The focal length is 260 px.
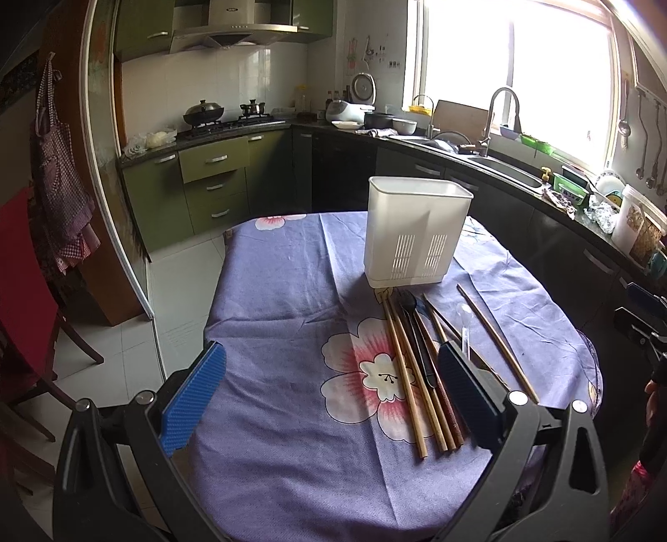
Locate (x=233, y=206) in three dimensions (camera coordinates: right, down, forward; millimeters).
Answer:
(-737, -506, 1802)

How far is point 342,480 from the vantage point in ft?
0.59

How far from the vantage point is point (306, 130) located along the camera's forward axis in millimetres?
1584

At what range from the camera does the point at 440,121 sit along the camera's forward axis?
4.229 feet

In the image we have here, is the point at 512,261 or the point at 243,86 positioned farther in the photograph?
the point at 243,86

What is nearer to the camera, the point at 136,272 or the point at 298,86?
the point at 136,272

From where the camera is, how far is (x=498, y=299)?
37.5cm

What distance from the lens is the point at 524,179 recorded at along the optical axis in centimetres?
93.9

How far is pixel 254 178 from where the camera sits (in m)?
1.77

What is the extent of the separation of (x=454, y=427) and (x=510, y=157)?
1457 mm

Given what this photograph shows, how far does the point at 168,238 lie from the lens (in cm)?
161.0

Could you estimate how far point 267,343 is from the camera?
1.014 feet

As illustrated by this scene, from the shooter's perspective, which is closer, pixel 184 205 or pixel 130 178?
pixel 130 178

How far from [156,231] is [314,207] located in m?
1.21

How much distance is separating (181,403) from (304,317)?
275 millimetres

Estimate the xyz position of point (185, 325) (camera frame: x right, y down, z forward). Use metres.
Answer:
(-0.779, 0.283, 1.200)

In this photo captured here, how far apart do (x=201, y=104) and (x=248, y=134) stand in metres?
0.47

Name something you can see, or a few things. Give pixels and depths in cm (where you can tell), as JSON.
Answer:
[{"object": "red chair", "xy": [21, 292]}, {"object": "white slotted utensil holder", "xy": [417, 233], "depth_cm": 33.4}, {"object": "clear plastic spoon", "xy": [464, 321]}, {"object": "black spoon", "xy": [411, 316], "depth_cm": 34.3}, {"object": "purple flowered tablecloth", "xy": [283, 316], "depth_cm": 34.5}]
